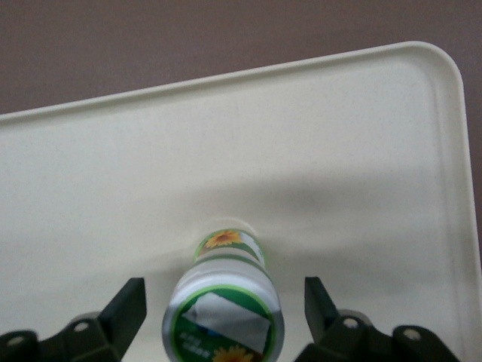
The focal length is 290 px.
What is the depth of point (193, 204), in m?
0.206
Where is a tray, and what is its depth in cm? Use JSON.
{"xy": [335, 154], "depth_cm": 20.4}
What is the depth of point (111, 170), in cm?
20.2
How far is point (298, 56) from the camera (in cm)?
20.0
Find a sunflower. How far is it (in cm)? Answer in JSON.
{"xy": [227, 237], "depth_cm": 18.7}
